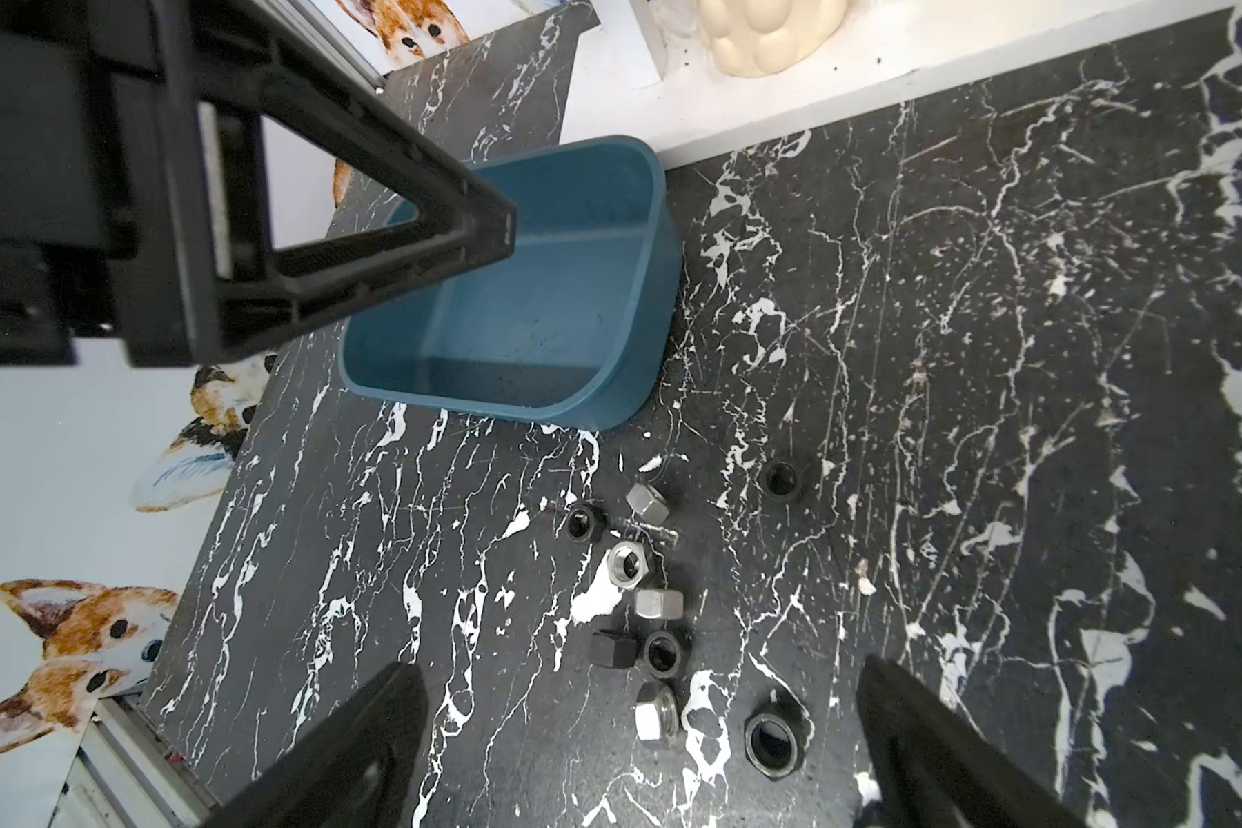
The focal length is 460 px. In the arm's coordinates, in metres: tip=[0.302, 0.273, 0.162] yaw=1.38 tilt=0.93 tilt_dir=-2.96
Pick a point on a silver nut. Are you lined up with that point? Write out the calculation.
Silver nut: at (655, 702)
Where the gripper would land, going straight down: (781, 648)
Error right in the picture ≈ -0.055 m
Error up in the picture ≈ -0.022 m
Picture right, in the arm's axes = (cos(yaw), sin(yaw)) = (cos(1.38), sin(1.38)) = (0.190, 0.982)
Picture up, in the arm's axes = (-sin(yaw), cos(yaw)) = (-0.982, 0.190)
Move = error right · picture right + error up · picture up = -0.055 · (0.190, 0.982) + (-0.022) · (-0.982, 0.190) = (0.011, -0.058) m
Target = tip + move = (0.302, 0.273) + (0.011, -0.058) = (0.313, 0.215) m
Length of the move = √(0.011² + (-0.058)²) = 0.059 m
Lined up (within 0.02 m)? 0.059 ≥ 0.02, so no
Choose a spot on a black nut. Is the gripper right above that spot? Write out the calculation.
Black nut: at (664, 651)
Where the gripper would land, going straight down: (781, 648)
Error right in the picture ≈ -0.059 m
Error up in the picture ≈ -0.002 m
Picture right, in the arm's axes = (cos(yaw), sin(yaw)) = (cos(1.38), sin(1.38)) = (0.190, 0.982)
Picture up, in the arm's axes = (-sin(yaw), cos(yaw)) = (-0.982, 0.190)
Move = error right · picture right + error up · picture up = -0.059 · (0.190, 0.982) + (-0.002) · (-0.982, 0.190) = (-0.009, -0.058) m
Target = tip + move = (0.302, 0.273) + (-0.009, -0.058) = (0.293, 0.215) m
Length of the move = √((-0.009)² + (-0.058)²) = 0.059 m
Lined up (within 0.02 m)? 0.059 ≥ 0.02, so no
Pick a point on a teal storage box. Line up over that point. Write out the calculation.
Teal storage box: at (535, 340)
Where the gripper would land, going straight down: (781, 648)
Error right in the picture ≈ -0.157 m
Error up in the picture ≈ 0.190 m
Picture right, in the arm's axes = (cos(yaw), sin(yaw)) = (cos(1.38), sin(1.38)) = (0.190, 0.982)
Picture up, in the arm's axes = (-sin(yaw), cos(yaw)) = (-0.982, 0.190)
Move = error right · picture right + error up · picture up = -0.157 · (0.190, 0.982) + 0.190 · (-0.982, 0.190) = (-0.216, -0.118) m
Target = tip + move = (0.302, 0.273) + (-0.216, -0.118) = (0.086, 0.155) m
Length of the move = √((-0.216)² + (-0.118)²) = 0.246 m
Lined up before moving (within 0.02 m)? 0.246 ≥ 0.02, so no
